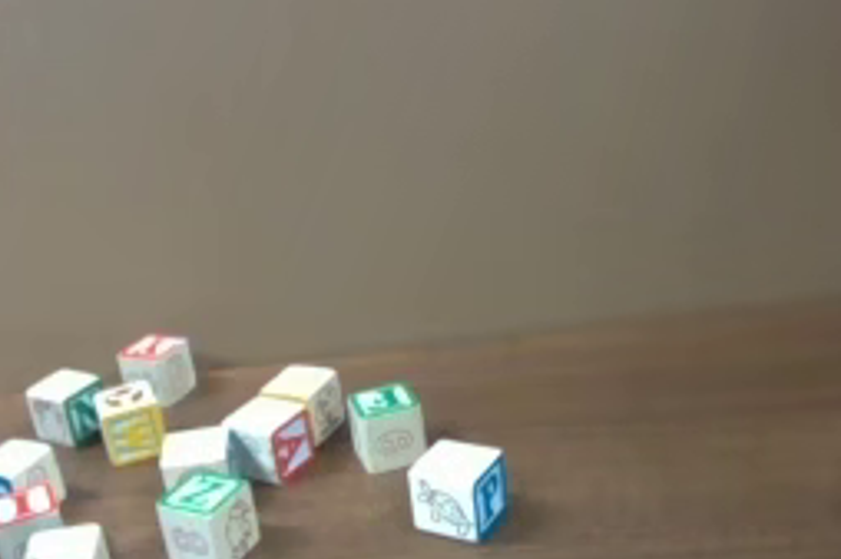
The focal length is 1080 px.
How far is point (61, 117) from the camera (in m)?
0.59
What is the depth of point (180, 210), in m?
0.61
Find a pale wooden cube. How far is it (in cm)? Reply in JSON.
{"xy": [458, 474], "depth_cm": 44.4}
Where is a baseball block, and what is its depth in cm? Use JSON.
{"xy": [210, 511], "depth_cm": 44.5}
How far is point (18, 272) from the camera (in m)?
0.63
